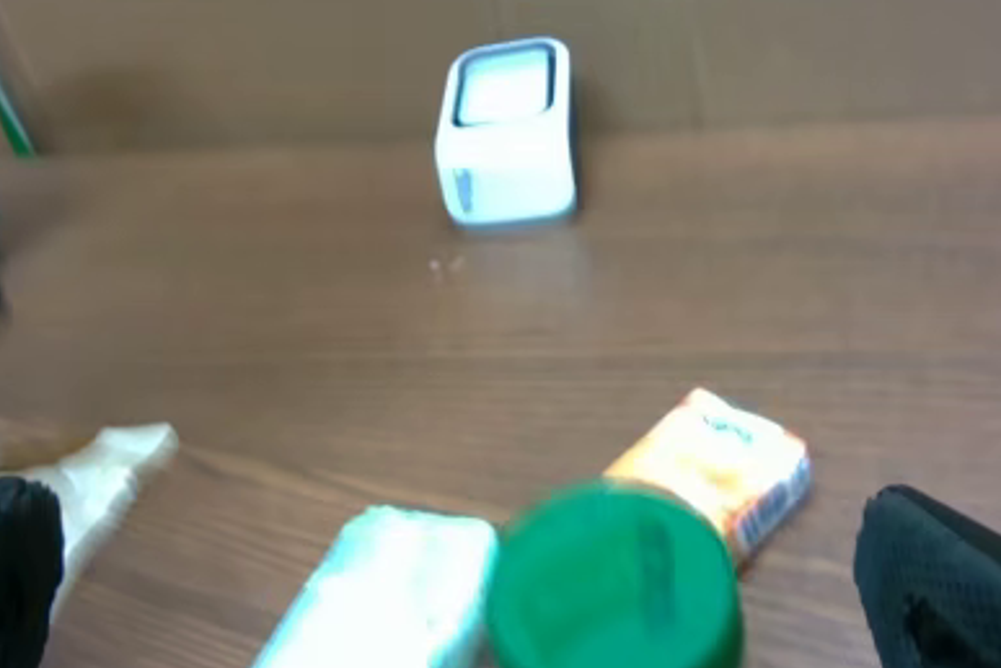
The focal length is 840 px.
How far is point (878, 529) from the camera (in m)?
0.090
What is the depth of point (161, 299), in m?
0.595
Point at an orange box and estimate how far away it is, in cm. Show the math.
Pixel: (712, 454)
Opposite edges: (654, 425), (786, 511)
Span in pixels = √((786 - 654)² + (511 - 425)²) = 158 px
Real span ≈ 5.7 cm
Depth = focal length · real span / span in pixels = 840 · 5.7 / 158 = 30.3 cm
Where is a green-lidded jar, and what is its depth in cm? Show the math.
Pixel: (614, 612)
Opposite edges: (492, 583), (735, 583)
Span in pixels = 735 - 492 = 243 px
Real span ≈ 6.1 cm
Depth = focal length · real span / span in pixels = 840 · 6.1 / 243 = 21.1 cm
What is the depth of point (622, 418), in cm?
38.1
